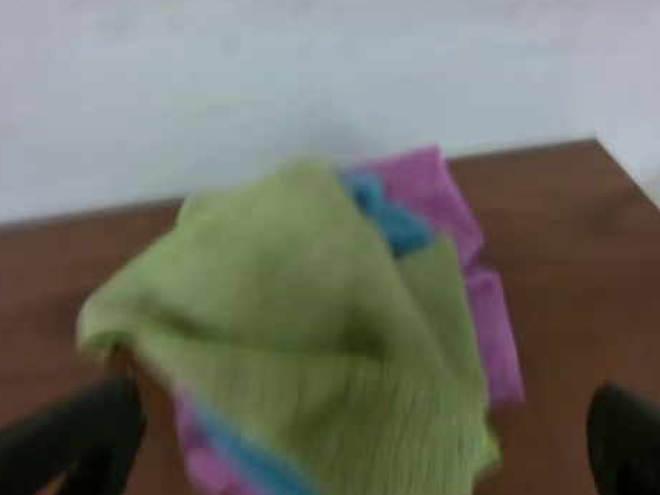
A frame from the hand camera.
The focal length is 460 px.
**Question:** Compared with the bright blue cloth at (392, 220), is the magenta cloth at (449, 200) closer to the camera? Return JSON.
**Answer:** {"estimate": false}

